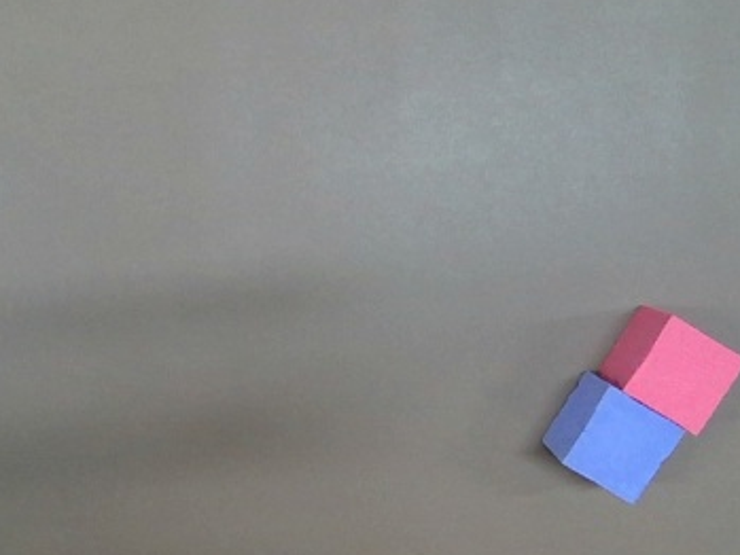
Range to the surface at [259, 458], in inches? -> Approximately 23.7 in
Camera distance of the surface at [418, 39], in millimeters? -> Approximately 579 mm
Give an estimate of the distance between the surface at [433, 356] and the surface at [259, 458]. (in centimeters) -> Approximately 15.0 cm
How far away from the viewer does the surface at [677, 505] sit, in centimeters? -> Approximately 60.8 cm
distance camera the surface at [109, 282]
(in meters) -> Approximately 0.592 m
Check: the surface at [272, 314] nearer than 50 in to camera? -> Yes
